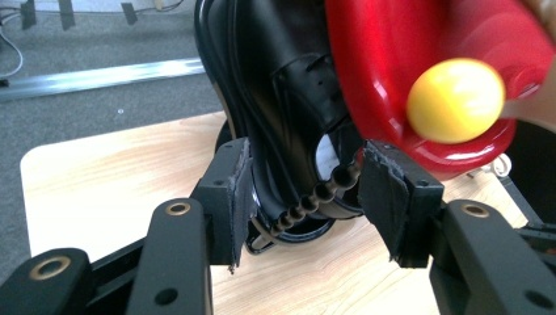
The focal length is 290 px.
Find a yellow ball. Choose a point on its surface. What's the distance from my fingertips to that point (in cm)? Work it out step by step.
Where the fingertips would meet: at (303, 162), depth ≈ 11.2 cm
Yellow ball: at (454, 100), depth ≈ 10.1 cm
Ahead = object depth − fingertip depth = 10.1 − 11.2 = -1.1 cm
Right of the fingertips ≈ 5.3 cm
Down from the fingertips ≈ -2.2 cm
Total distance = √(ahead² + right² + down²) = √((-1.1)² + 5.3² + (-2.2)²) = 5.8 cm
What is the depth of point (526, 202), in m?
1.387
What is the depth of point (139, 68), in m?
1.242
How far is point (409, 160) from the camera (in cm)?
8.8
